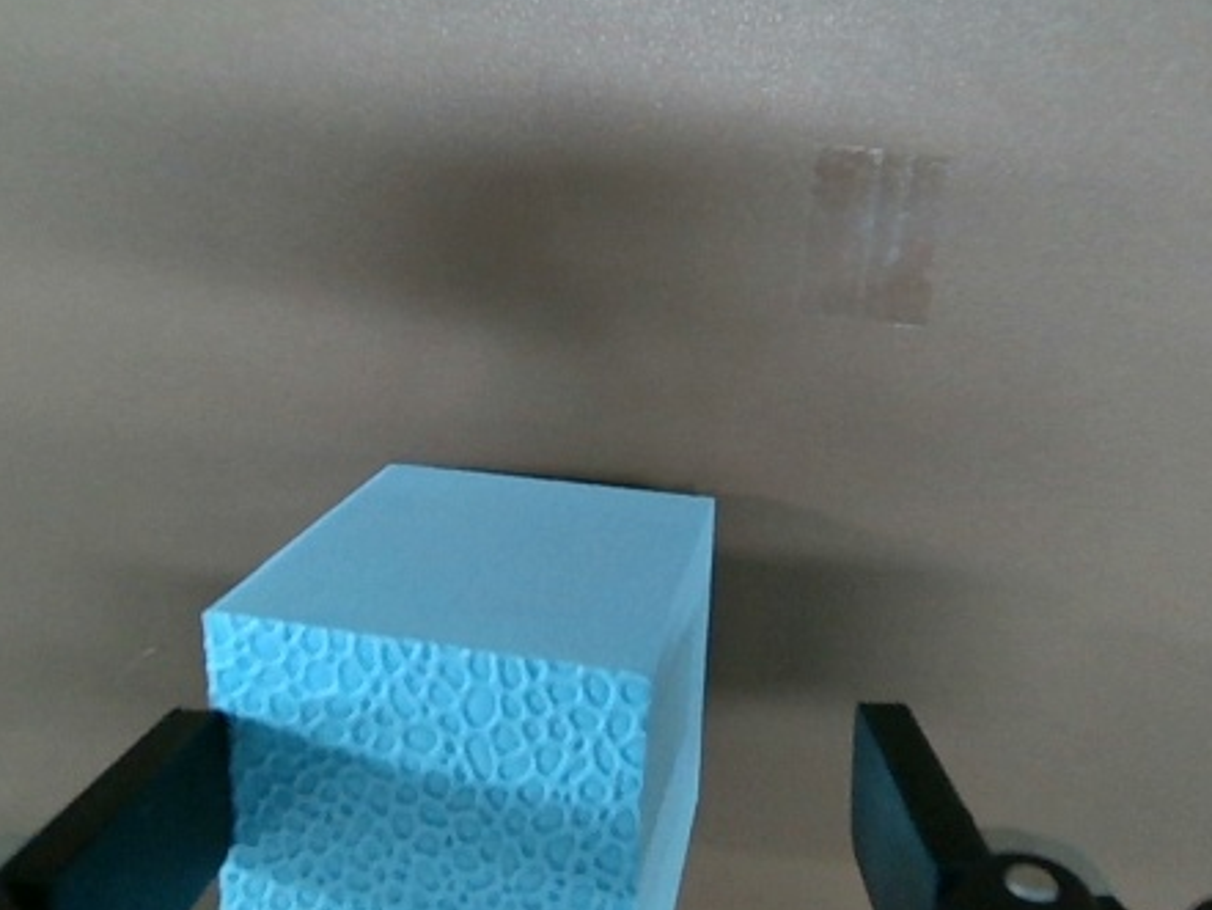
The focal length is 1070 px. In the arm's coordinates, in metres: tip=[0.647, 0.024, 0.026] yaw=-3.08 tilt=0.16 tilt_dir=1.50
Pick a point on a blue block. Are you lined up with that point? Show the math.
Blue block: at (457, 677)
Where the gripper would land: (543, 722)
Error right in the picture ≈ -0.009 m
Error up in the picture ≈ 0.023 m
Picture right, in the arm's axes = (cos(yaw), sin(yaw)) = (cos(-3.08), sin(-3.08)) = (-0.998, -0.062)
Picture up, in the arm's axes = (-sin(yaw), cos(yaw)) = (0.062, -0.998)
Move = error right × picture right + error up × picture up = -0.009 × (-0.998, -0.062) + 0.023 × (0.062, -0.998) = (0.010, -0.022) m
New position = tip + move = (0.647, 0.024) + (0.010, -0.022) = (0.657, 0.002) m
Length of the move = √(0.010² + (-0.022)²) = 0.024 m
Lined up (within 0.02 m)? 0.024 ≥ 0.02, so no
